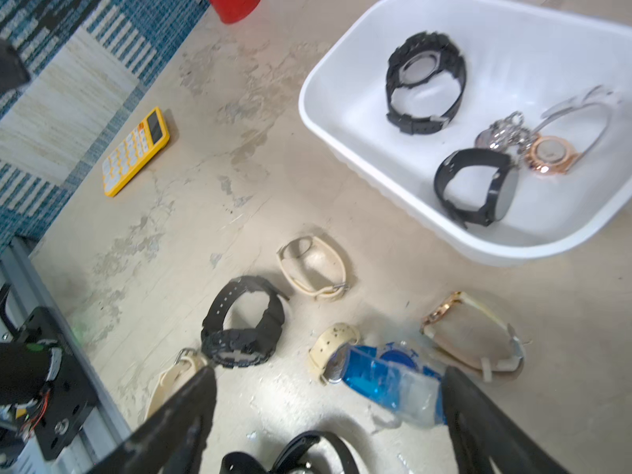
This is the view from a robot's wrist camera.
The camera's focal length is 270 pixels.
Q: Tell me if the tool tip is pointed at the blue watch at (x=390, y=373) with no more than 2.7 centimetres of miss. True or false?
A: False
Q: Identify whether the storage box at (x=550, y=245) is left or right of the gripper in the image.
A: Right, I think.
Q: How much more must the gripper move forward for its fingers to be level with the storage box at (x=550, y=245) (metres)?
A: Estimated 0.063 metres.
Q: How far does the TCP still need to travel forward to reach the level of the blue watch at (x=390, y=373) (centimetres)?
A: 3.3 centimetres or so.
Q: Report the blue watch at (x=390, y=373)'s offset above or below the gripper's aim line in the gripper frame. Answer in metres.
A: You'd move 0.037 metres down.
